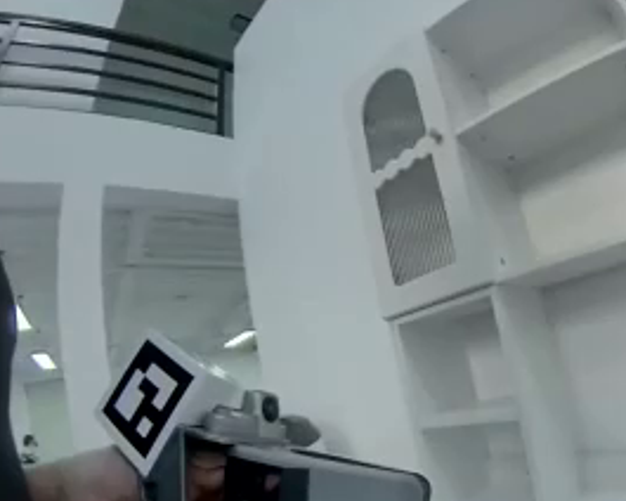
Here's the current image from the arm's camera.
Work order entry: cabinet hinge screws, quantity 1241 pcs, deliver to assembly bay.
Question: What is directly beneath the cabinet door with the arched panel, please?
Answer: Open white shelves

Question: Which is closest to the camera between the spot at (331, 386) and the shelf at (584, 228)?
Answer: The shelf at (584, 228).

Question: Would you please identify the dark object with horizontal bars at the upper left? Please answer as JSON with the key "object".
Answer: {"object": "railing"}

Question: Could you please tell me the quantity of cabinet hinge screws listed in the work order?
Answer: 1241 pcs

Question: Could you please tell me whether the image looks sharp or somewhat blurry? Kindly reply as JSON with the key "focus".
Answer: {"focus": "somewhat blurry"}

